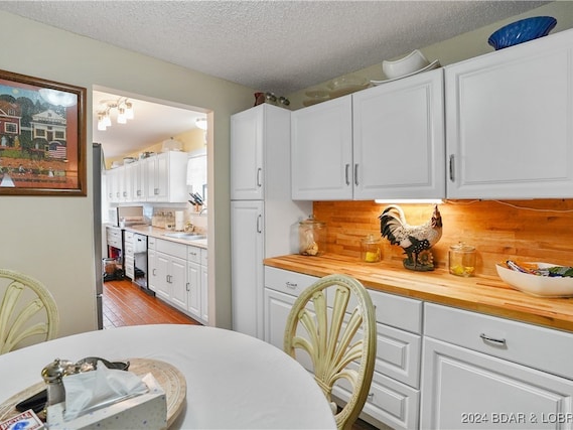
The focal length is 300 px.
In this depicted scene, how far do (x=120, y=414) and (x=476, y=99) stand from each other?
1916mm

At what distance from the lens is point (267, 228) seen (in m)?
2.44

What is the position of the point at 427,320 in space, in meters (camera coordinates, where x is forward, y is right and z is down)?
(1.53, 0.71, 0.53)

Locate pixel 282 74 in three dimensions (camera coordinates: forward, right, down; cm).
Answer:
(253, -3, -117)

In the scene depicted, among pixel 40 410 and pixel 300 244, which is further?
pixel 300 244

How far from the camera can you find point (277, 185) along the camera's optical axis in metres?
2.49

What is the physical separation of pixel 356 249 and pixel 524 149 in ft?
4.38

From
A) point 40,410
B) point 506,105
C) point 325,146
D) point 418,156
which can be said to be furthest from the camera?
point 325,146

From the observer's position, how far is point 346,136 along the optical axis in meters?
2.15

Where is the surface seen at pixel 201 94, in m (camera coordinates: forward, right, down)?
(2.50, -0.70, -0.99)

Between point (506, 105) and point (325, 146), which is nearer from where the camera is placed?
point (506, 105)

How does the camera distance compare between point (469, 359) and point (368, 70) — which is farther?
point (368, 70)

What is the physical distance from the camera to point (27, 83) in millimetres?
1722

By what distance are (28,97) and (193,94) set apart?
1069mm

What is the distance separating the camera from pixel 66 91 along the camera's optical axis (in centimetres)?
185

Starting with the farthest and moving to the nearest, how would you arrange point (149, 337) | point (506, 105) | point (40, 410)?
1. point (506, 105)
2. point (149, 337)
3. point (40, 410)

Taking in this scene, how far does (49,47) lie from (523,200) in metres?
2.89

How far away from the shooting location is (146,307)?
13.0 ft

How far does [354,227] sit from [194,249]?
5.78 feet

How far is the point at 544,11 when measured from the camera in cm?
165

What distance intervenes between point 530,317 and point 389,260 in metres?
1.08

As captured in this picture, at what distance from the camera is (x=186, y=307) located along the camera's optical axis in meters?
3.51

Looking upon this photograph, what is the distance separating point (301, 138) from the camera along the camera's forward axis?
97.4 inches
